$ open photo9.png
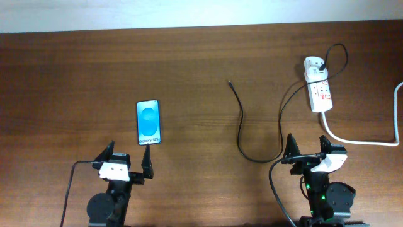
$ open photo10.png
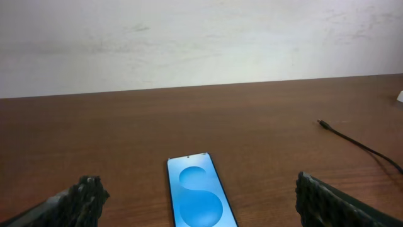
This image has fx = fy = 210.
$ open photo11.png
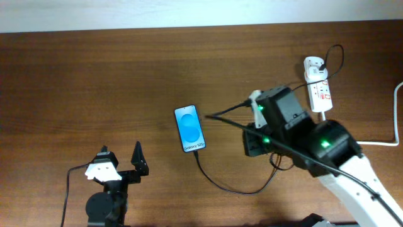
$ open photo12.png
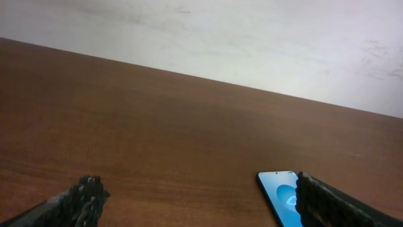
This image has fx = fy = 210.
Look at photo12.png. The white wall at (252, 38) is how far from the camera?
56.0 centimetres.
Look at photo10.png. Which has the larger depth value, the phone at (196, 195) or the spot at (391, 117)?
The spot at (391, 117).
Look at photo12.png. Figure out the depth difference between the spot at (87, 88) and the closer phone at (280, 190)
13.3 centimetres.
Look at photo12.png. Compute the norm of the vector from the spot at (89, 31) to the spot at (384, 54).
83.2 centimetres.
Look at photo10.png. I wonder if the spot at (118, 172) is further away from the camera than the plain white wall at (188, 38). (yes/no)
No.
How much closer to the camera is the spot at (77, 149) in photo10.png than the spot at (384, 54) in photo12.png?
19.9 centimetres.
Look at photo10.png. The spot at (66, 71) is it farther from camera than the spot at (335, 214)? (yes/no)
Yes.
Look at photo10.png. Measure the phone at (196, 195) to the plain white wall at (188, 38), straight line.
42.3 centimetres.
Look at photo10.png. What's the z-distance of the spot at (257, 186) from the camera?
30.4 centimetres.
